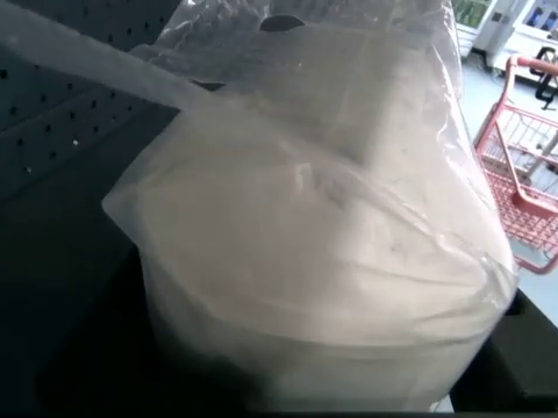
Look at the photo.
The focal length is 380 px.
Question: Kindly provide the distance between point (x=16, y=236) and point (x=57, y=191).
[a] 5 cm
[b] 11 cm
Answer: a

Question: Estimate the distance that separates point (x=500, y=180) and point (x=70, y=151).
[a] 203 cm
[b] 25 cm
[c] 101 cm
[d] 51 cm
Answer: c

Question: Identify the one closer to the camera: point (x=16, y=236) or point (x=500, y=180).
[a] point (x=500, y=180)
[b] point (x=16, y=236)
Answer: b

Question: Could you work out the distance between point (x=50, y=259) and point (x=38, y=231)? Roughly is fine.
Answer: 3 cm

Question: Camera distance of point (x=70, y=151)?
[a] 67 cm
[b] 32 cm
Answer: b

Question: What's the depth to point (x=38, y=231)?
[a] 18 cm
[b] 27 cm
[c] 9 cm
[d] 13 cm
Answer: b

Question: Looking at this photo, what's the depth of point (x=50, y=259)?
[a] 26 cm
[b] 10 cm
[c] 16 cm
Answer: a

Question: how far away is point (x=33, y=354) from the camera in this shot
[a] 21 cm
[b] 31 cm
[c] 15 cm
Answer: a

